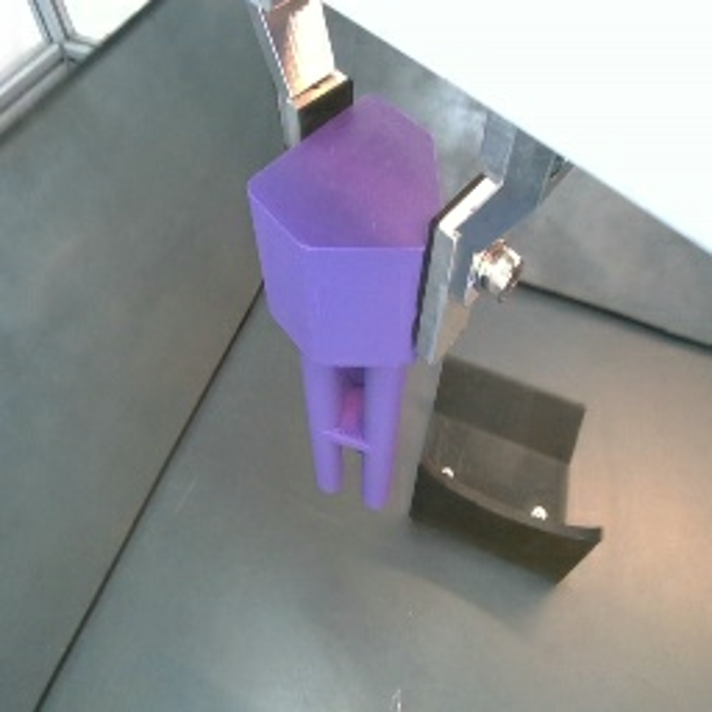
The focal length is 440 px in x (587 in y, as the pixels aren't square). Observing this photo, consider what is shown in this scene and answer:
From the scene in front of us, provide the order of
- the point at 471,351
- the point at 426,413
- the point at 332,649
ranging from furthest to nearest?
the point at 471,351
the point at 426,413
the point at 332,649

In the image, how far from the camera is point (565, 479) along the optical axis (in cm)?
36.3

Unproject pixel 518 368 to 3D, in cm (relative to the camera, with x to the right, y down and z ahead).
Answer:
(16.7, 0.7, 42.3)

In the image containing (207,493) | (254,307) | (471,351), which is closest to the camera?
(207,493)

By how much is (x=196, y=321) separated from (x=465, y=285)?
0.33 metres

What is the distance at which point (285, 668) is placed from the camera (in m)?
0.31

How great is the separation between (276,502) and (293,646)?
3.42 inches

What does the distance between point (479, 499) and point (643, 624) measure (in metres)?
0.15

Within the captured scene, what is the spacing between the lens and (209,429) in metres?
0.40

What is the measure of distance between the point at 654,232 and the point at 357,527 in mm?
352

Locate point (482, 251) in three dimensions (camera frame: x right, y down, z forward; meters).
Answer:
(0.040, -0.024, 0.129)

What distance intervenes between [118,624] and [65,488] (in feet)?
0.29

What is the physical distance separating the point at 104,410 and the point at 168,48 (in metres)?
0.27

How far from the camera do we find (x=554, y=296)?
0.46 m

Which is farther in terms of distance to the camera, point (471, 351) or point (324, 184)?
point (471, 351)

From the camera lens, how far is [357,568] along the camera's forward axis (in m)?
0.34

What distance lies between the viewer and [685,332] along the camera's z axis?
427 mm

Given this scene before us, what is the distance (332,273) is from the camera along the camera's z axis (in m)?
0.14

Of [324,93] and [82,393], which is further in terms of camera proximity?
[82,393]

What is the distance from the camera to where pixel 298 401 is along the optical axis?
412mm

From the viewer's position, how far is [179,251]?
0.41 m

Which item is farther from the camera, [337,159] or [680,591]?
[680,591]

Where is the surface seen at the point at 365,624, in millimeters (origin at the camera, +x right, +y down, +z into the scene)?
(14, 149, 324)
